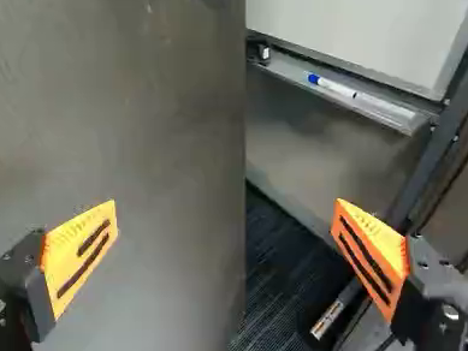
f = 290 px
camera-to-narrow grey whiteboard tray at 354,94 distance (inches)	24.2
